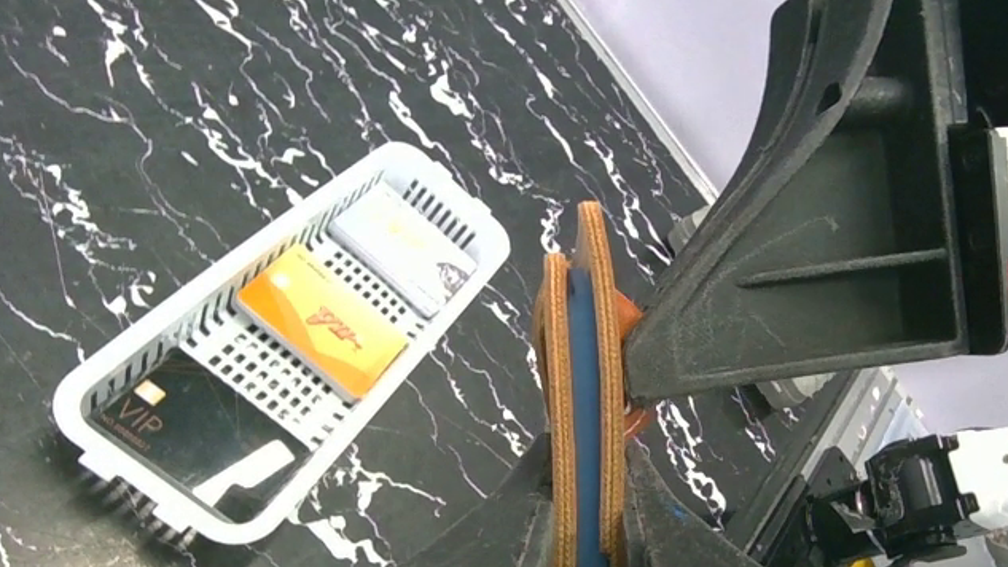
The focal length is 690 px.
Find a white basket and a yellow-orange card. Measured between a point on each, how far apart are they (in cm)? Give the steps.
White basket: at (196, 322), depth ≈ 35.1 cm
Yellow-orange card: at (300, 300), depth ≈ 38.9 cm
Gap in the image plane ≈ 4.0 cm
Depth gap = 38.9 - 35.1 = 3.8 cm
Straight-line distance = √(gap in the image plane² + depth gap²) = √(4.0² + 3.8²) = 5.5 cm
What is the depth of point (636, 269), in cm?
61.8
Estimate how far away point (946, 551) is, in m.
0.503
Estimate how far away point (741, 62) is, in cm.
74.6
